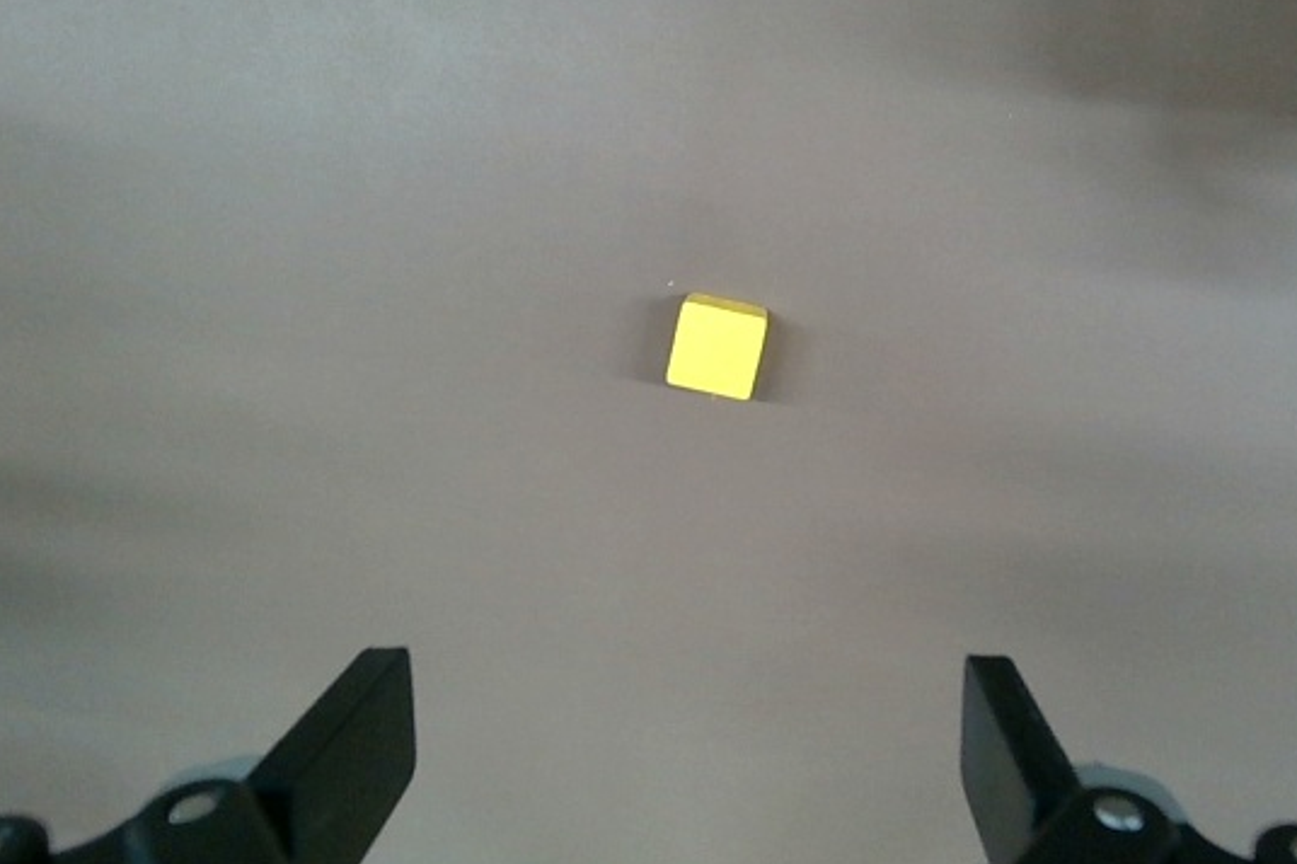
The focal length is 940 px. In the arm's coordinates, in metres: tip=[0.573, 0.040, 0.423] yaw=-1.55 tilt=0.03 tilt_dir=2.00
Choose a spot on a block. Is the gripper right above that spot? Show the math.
Block: pixel (717, 352)
Spot straight below the gripper: (750, 358)
Gap right in the image: about -0.019 m
Gap up in the image: about 0.003 m
Image right, in the arm's axes = (cos(yaw), sin(yaw)) = (cos(-1.55), sin(-1.55)) = (0.021, -1.000)
Image up, in the arm's axes = (-sin(yaw), cos(yaw)) = (1.000, 0.021)
Move = gap right * image right + gap up * image up = -0.019 * (0.021, -1.000) + 0.003 * (1.000, 0.021) = (0.003, 0.019) m
New position = tip + move = (0.573, 0.040) + (0.003, 0.019) = (0.576, 0.059) m
Distance to move = sqrt(0.003^2 + 0.019^2) = 0.019 m
Lined up (within 0.02 m)? 0.019 < 0.02, so yes
